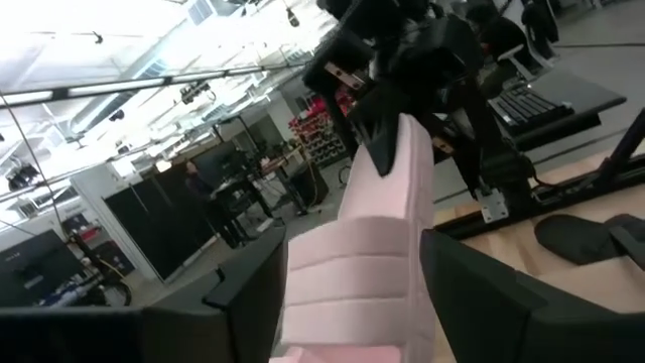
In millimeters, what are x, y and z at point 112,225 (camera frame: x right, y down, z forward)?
(-2991, 569, 4549)

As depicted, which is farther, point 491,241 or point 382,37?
point 491,241

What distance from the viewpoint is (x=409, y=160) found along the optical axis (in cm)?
24.5

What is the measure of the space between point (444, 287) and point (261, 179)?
4820 millimetres

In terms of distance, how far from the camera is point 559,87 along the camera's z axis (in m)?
1.012

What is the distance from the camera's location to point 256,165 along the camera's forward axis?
480.8 cm

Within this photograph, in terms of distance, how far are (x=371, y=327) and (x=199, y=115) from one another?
545.9 centimetres

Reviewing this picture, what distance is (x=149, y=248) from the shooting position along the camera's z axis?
4.700 m

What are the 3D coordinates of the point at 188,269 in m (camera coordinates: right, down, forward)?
(-2.020, 1.257, 4.818)

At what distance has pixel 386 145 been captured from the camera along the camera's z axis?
0.264m

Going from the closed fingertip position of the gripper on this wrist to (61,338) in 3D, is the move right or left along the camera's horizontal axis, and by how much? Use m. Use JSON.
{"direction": "left", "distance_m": 0.039}

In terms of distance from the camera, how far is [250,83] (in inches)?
203.93

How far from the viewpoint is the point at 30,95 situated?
2.375 metres

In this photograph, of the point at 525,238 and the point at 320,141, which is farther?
the point at 320,141

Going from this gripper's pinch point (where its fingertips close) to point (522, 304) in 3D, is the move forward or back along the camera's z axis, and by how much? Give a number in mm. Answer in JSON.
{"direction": "back", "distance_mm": 50}

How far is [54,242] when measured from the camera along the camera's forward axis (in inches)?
95.45

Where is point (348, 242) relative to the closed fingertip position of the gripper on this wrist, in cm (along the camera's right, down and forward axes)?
(0.2, 1.1, 6.2)

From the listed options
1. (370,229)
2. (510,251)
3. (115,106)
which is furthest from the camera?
(115,106)

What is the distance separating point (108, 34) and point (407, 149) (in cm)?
401.0

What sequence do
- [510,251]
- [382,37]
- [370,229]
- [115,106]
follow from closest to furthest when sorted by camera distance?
[370,229] → [382,37] → [510,251] → [115,106]

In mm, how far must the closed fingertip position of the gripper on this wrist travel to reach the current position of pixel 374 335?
74

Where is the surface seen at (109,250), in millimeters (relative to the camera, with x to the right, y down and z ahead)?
(-3086, 939, 4624)

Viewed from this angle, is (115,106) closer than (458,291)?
No

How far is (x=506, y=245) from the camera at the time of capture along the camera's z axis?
63.6cm

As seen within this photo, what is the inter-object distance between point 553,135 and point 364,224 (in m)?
0.907

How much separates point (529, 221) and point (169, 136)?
525.6 cm

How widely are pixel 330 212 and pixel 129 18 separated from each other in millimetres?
2971
